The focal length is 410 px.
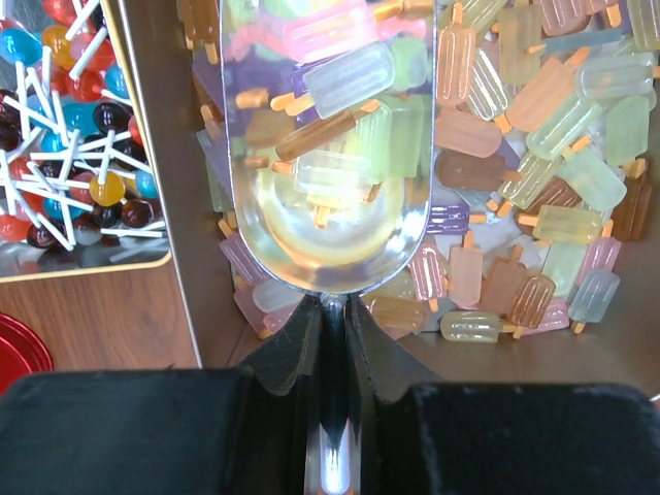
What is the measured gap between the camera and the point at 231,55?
0.345ft

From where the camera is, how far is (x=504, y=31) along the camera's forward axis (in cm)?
14.8

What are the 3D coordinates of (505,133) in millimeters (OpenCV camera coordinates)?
(68, -49, 164)

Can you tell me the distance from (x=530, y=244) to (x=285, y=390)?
0.504 feet

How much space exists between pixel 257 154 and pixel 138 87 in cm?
4.7

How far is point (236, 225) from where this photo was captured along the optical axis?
0.183 m

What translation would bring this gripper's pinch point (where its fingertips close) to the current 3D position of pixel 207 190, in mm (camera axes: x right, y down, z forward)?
(-54, -45, 22)

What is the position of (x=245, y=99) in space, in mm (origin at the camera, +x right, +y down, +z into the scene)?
(-24, -41, 107)

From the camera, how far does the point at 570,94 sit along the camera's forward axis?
0.509 feet

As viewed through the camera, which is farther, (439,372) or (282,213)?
(439,372)

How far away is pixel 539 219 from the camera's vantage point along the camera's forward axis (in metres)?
0.177

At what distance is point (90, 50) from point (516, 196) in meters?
0.179

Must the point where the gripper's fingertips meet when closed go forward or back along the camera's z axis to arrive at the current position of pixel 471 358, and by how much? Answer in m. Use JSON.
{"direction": "forward", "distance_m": 0.041}

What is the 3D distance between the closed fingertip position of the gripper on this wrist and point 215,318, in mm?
55

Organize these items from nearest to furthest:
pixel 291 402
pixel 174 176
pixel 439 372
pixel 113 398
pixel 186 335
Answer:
1. pixel 113 398
2. pixel 291 402
3. pixel 174 176
4. pixel 439 372
5. pixel 186 335

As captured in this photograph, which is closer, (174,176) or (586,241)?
(174,176)

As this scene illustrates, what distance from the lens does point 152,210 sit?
183 mm

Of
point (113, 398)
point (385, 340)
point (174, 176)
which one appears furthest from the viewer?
point (174, 176)

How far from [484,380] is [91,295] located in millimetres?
202

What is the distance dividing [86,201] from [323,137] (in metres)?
0.126

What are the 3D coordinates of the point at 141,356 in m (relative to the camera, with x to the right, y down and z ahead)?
(-0.112, 0.058, 0.229)

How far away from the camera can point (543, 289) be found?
0.620 feet

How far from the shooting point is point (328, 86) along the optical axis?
0.109 m

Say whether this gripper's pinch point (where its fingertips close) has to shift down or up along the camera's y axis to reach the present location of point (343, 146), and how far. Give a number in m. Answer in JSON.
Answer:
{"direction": "up", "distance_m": 0.047}

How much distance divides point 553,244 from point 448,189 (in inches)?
2.20

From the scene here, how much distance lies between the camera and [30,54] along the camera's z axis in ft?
0.519

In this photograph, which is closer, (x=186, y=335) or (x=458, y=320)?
(x=458, y=320)
